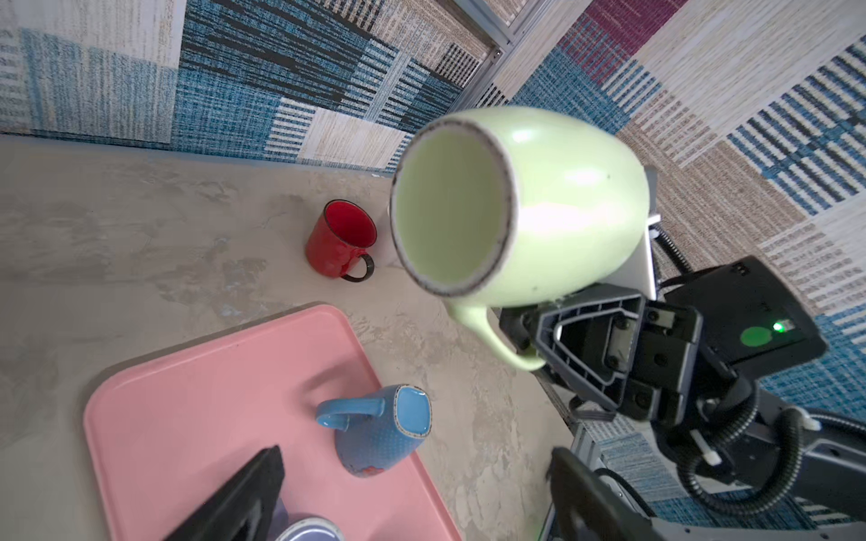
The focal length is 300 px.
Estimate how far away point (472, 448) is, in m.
0.472
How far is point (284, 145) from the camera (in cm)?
58.1
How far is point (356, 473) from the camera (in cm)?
34.2
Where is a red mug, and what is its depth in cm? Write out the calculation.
Position in the image: (339, 239)
Edges: (311, 234), (372, 245)
Apparent size = sqrt((372 - 311)^2 + (245 - 234)^2) = 62 px
True size ≈ 9.3 cm
Depth = focal length * true size / apparent size = 300 * 9.3 / 62 = 45.0 cm
